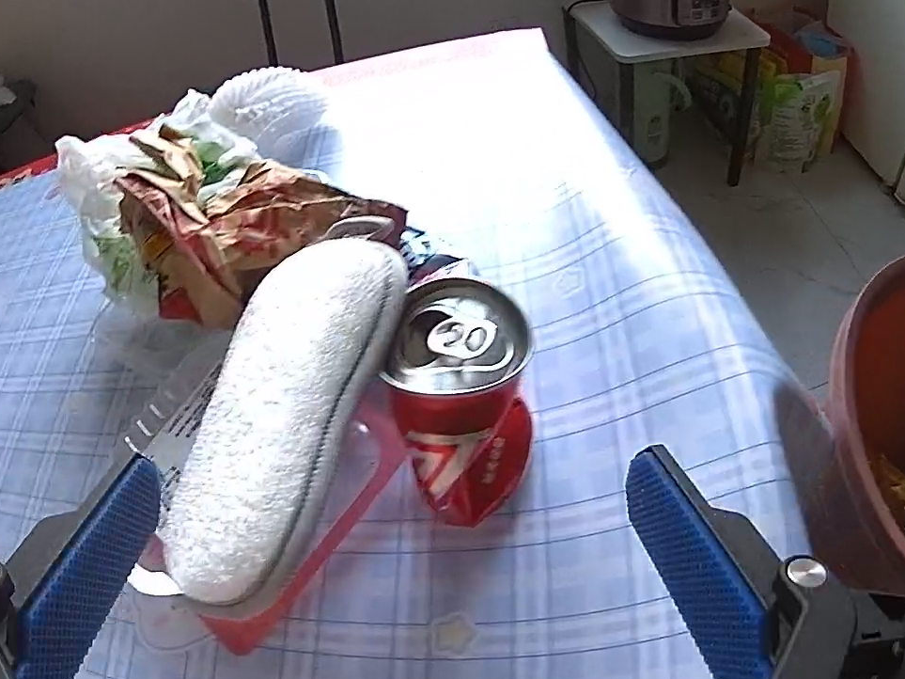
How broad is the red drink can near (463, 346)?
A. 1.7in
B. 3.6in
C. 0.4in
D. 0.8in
A.

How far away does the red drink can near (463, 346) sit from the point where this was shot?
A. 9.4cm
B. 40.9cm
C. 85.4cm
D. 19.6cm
D.

